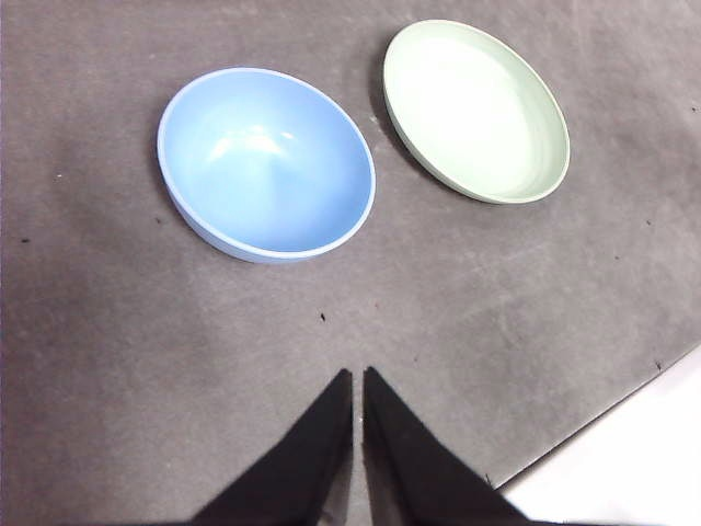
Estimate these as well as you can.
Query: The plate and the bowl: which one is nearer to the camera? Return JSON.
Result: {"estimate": "bowl"}
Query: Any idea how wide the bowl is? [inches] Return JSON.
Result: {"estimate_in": 5.4}
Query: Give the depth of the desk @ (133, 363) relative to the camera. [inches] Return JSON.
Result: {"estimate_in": 11.2}
